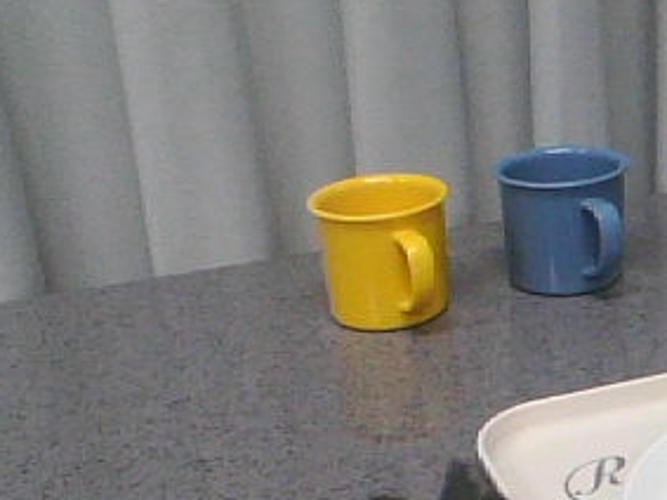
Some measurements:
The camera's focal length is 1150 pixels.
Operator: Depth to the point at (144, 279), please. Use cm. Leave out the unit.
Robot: 76.3
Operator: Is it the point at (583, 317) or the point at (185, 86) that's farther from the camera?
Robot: point at (185, 86)
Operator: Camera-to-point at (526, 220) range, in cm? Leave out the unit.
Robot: 64.0
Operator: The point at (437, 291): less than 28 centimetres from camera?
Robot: No
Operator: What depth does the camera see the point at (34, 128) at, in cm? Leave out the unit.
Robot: 73.7
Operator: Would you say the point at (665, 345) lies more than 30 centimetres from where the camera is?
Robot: Yes
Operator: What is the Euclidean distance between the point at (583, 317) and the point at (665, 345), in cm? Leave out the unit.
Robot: 5.8
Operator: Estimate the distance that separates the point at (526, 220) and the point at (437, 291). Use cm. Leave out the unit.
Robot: 6.6
